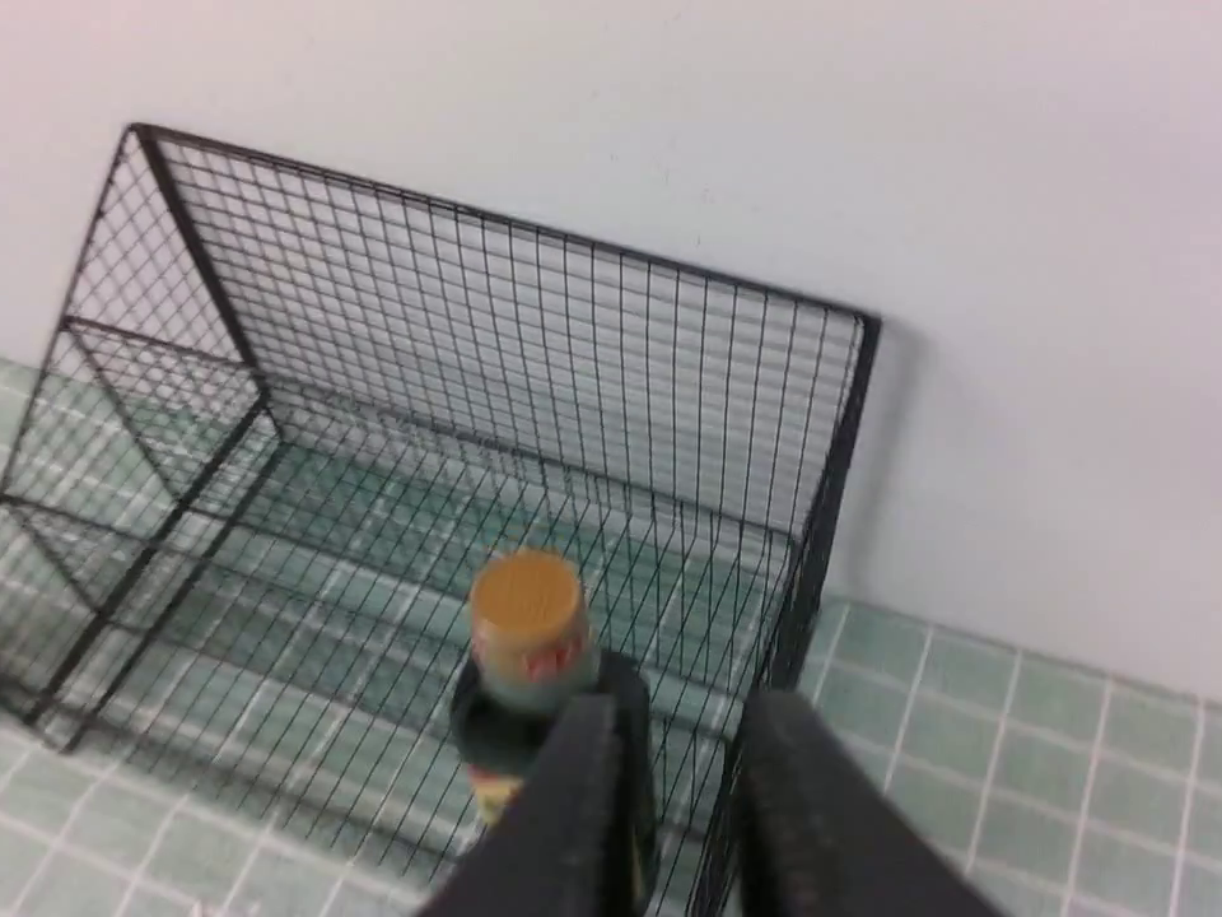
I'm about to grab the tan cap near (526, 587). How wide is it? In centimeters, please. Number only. 3.4
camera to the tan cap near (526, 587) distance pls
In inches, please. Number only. 13.8
